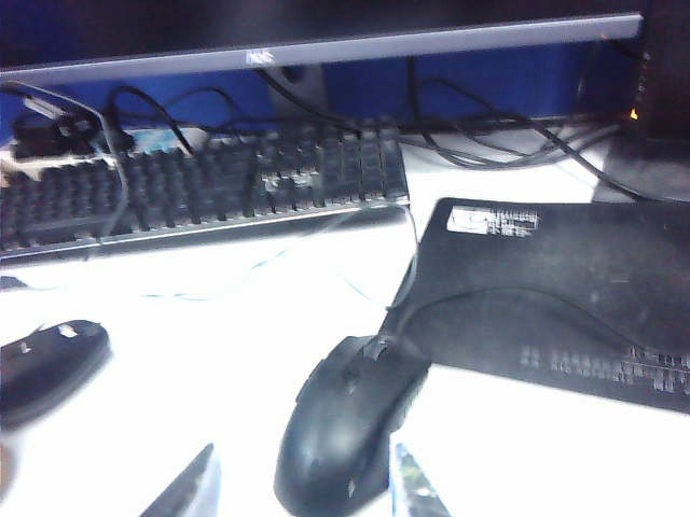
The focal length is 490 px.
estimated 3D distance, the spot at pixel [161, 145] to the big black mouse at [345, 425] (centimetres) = 45.4
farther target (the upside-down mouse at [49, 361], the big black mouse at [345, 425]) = upside-down mouse
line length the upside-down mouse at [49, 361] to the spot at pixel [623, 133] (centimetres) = 55.6
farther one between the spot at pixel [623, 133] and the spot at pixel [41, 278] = spot at pixel [623, 133]
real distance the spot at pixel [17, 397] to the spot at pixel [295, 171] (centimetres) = 28.2
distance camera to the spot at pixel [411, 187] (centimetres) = 49.6
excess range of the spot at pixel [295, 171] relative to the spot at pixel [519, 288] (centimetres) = 10.6
